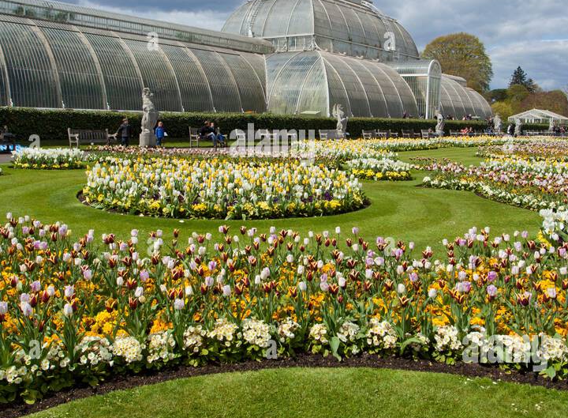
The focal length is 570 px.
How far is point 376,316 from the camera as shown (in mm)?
4871

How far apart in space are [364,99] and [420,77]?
1192 centimetres

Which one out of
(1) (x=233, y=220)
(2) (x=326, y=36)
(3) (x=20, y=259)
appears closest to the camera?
(3) (x=20, y=259)

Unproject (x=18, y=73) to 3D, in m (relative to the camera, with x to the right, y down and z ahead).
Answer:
(-13.40, -6.86, 28.33)

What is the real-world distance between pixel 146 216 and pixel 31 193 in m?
3.58

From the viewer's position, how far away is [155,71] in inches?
1389

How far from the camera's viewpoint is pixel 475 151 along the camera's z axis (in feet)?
93.9

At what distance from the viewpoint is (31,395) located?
393 centimetres

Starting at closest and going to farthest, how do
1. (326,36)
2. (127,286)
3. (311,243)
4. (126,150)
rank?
1. (127,286)
2. (311,243)
3. (126,150)
4. (326,36)

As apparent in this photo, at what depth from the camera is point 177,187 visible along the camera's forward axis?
10.5m

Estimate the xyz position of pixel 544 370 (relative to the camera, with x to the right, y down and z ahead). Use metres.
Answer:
(1.96, 1.21, 4.42)

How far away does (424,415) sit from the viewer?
386 centimetres

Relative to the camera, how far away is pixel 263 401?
4.01m

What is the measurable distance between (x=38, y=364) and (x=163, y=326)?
0.95m

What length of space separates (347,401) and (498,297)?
1982 mm

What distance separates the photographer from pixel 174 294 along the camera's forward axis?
491cm

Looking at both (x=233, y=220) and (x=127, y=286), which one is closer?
(x=127, y=286)

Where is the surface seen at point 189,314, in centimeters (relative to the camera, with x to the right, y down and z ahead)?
(-78, 86, 473)

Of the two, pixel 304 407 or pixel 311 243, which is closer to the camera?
pixel 304 407

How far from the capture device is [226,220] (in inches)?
390

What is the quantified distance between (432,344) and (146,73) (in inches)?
1288

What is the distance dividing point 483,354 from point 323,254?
1.95 meters

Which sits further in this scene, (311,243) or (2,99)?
(2,99)
